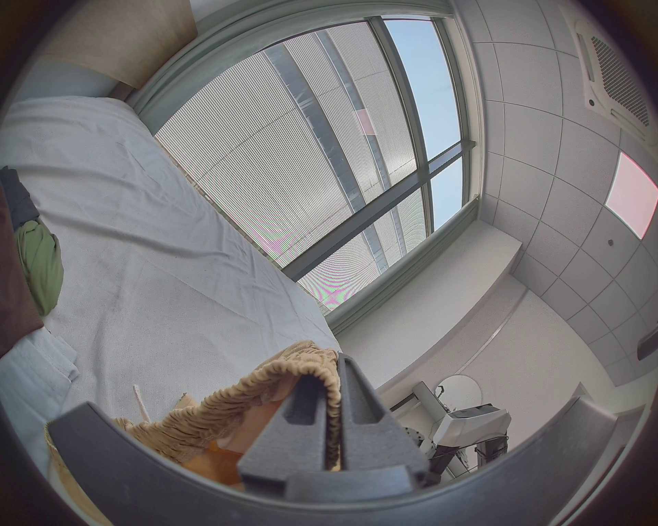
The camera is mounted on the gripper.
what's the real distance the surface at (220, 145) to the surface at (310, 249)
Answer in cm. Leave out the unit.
101
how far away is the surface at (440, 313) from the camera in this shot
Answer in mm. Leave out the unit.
1772
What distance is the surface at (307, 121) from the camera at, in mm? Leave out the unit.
945
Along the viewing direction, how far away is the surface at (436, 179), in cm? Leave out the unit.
169
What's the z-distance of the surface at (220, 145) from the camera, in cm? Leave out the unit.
80
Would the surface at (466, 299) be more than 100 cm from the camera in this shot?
Yes.
